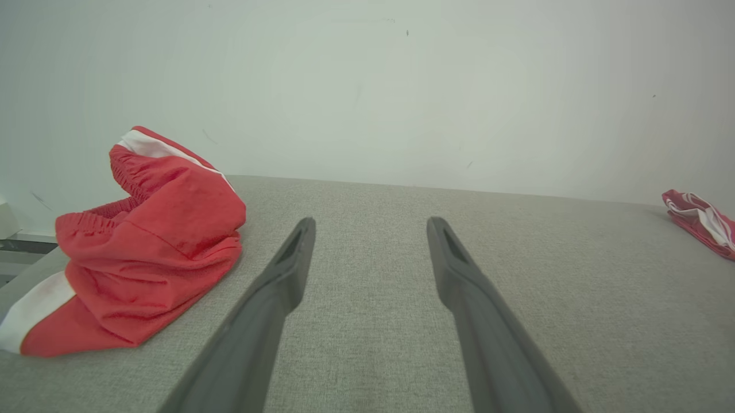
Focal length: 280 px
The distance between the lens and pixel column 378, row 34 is 0.505 m.
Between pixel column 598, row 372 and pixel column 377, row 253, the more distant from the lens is pixel column 377, row 253.
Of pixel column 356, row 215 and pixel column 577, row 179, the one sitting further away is pixel column 577, row 179.
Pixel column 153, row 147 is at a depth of 0.259 m.
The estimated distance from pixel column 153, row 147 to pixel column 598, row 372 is 0.427 m.
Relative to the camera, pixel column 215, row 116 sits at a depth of 0.563 m.
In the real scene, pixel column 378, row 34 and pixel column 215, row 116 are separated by 0.364 m, point to point.
